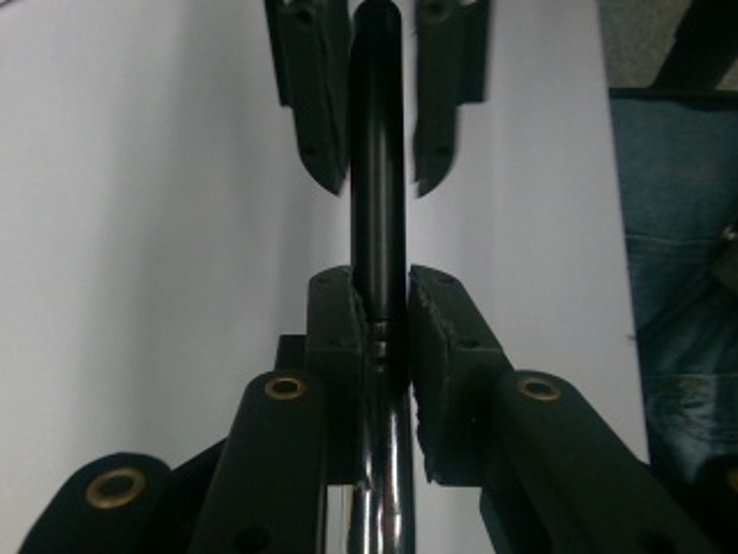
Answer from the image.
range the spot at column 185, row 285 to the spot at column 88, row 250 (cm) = 4.4
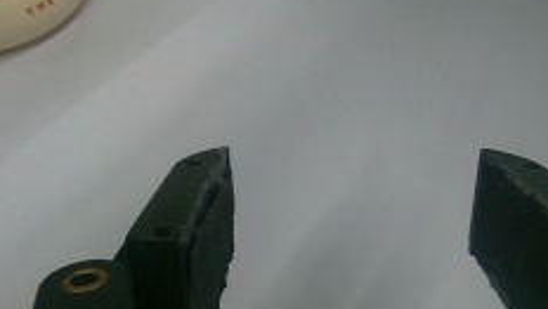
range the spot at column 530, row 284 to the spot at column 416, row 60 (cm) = 17.4
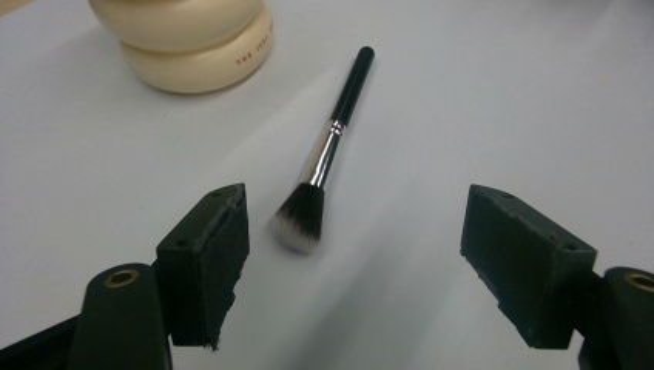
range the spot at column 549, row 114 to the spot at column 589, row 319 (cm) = 18.9
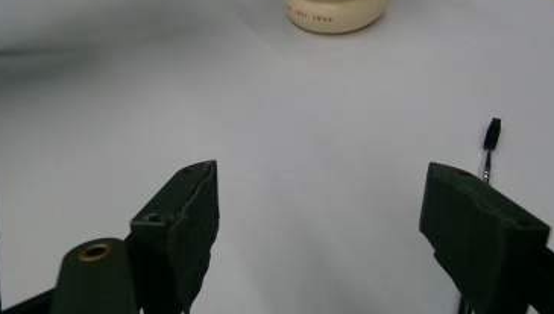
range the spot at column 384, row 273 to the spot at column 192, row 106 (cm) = 19.2
